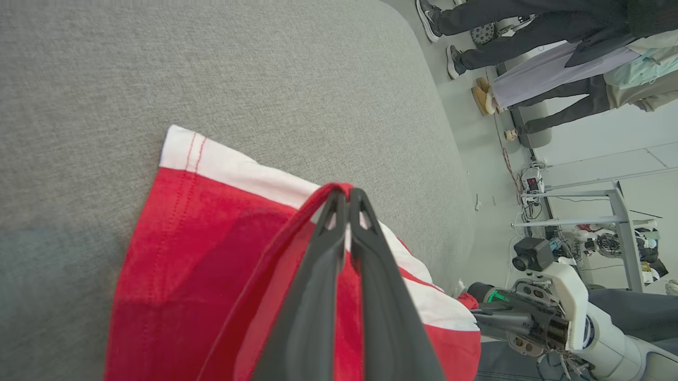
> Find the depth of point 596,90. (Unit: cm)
Estimated at 167.3 centimeters.
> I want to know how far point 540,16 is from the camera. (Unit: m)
Point 540,16 sits about 1.170 meters away.
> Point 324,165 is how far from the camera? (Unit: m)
About 0.216 meters.
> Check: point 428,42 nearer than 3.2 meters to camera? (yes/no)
Yes.
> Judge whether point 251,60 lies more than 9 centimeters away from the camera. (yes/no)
Yes.
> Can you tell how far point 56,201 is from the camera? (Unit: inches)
Around 4.0 inches.
